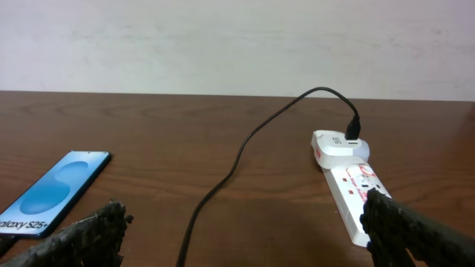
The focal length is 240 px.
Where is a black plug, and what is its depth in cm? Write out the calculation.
Location: (353, 128)
Opposite edges: (350, 140), (357, 115)
Size in pixels = sqrt((357 - 350)**2 + (140 - 115)**2) = 26 px
Real size ~ 3.5 cm
Distance = focal length * real size / size in pixels = 240 * 3.5 / 26 = 32.3 cm
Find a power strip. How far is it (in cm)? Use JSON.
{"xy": [342, 154], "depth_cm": 32.2}
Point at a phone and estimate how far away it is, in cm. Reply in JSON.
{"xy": [32, 217], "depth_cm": 28.1}
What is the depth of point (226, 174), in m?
0.361
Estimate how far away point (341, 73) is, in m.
0.571
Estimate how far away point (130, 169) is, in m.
0.369
